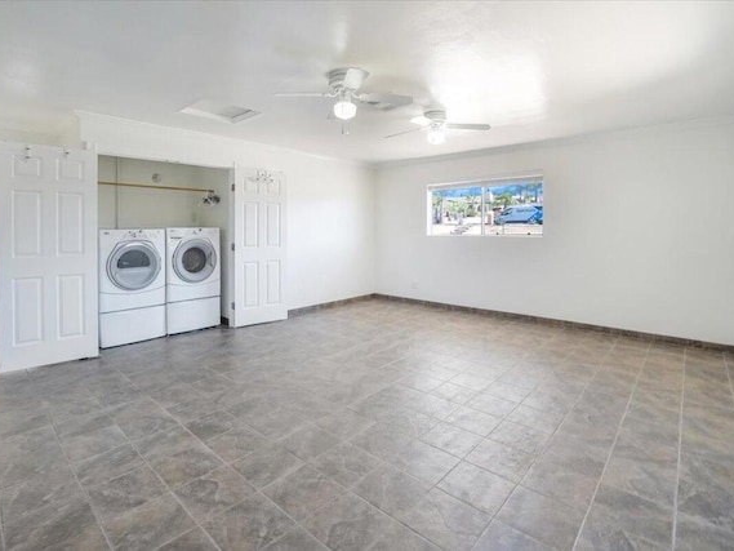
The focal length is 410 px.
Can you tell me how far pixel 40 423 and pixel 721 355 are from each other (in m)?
6.19

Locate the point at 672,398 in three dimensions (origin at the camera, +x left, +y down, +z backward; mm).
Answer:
(-2408, 966, -3267)

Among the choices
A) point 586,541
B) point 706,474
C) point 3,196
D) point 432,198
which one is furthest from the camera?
point 432,198

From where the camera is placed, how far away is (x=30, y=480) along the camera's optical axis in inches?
82.6

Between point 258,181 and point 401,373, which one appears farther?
point 258,181

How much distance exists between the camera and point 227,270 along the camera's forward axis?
5567 mm

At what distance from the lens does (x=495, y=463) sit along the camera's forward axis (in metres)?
2.33

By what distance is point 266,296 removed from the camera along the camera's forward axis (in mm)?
5759

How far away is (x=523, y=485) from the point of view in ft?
6.98

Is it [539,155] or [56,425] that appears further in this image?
[539,155]

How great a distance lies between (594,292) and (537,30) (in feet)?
12.6

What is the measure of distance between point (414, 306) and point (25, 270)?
525cm

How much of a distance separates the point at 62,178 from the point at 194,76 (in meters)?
1.84

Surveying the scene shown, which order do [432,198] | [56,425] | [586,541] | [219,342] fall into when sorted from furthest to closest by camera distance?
1. [432,198]
2. [219,342]
3. [56,425]
4. [586,541]

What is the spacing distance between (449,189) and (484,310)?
207 centimetres

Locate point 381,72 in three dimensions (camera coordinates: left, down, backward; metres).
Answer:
(-0.11, -1.54, -3.10)

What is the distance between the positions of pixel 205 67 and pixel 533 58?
238 centimetres

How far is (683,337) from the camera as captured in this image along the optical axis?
475 cm

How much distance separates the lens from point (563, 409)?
3035 mm

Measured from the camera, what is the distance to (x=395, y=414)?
293 cm

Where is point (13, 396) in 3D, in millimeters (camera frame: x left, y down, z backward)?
(2797, 959, -3147)

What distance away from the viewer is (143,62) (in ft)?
9.55

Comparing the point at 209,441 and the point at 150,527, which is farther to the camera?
the point at 209,441
